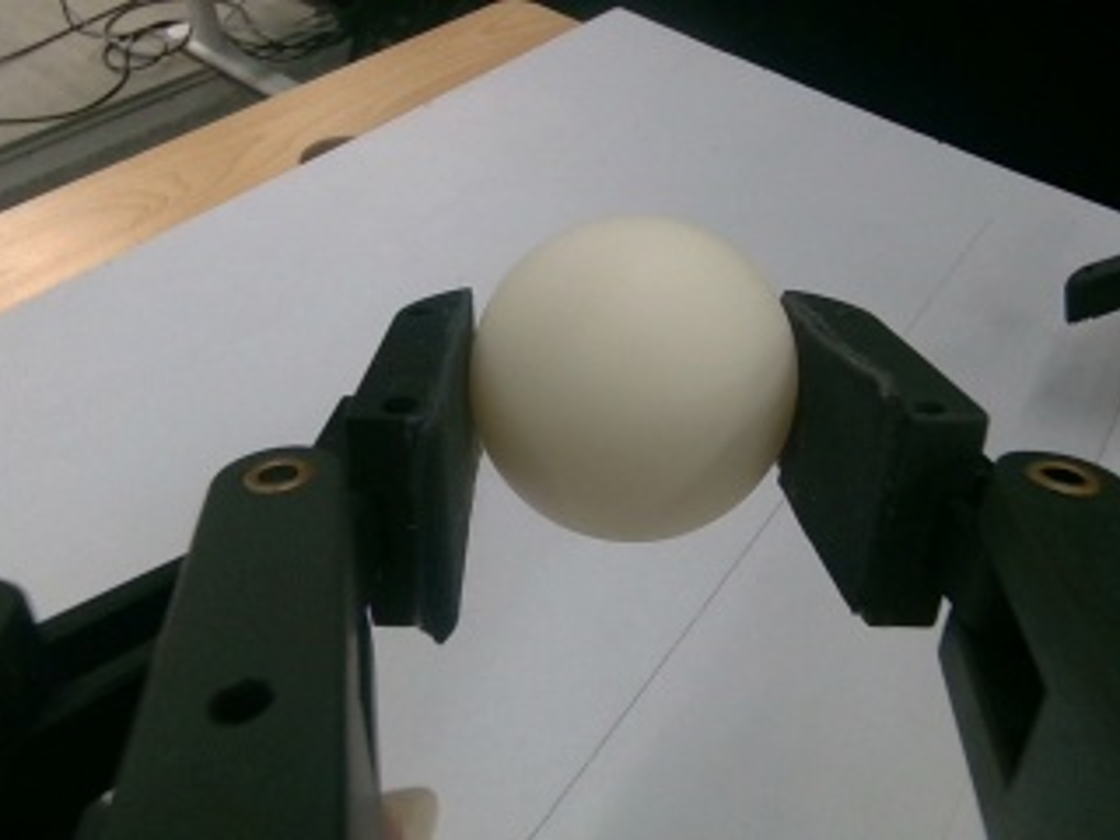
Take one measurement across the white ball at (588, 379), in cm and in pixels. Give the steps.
Real size ≈ 4.3 cm
Endpoints: (474, 379), (796, 379)
Size in pixels = 796 − 474 = 322 px
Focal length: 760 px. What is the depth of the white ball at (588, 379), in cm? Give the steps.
Distance = focal length × real size ÷ size in pixels = 760 × 4.3 ÷ 322 = 10.1 cm
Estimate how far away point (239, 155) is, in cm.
44.3
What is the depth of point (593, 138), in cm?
44.5
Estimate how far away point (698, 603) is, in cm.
25.7
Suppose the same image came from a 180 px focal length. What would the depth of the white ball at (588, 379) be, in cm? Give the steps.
Distance = focal length × real size ÷ size in pixels = 180 × 4.3 ÷ 322 = 2.4 cm
